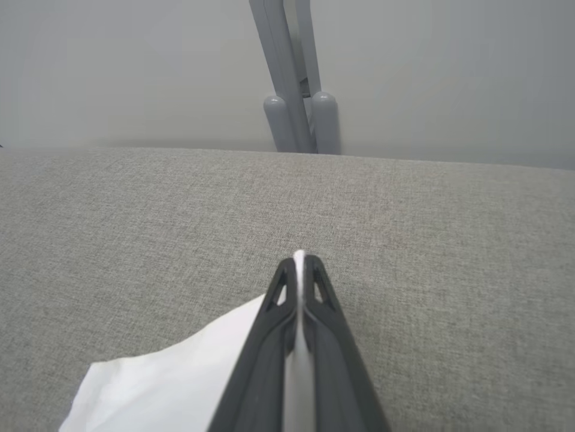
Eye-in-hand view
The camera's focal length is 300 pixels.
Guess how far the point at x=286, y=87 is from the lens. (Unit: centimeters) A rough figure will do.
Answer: Approx. 45 centimeters
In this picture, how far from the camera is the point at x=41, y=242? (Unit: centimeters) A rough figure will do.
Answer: Approx. 19 centimeters
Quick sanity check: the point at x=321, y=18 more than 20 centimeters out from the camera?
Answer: Yes
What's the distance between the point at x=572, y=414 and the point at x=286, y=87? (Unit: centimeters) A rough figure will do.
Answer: Approx. 45 centimeters
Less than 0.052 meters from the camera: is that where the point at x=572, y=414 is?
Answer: No
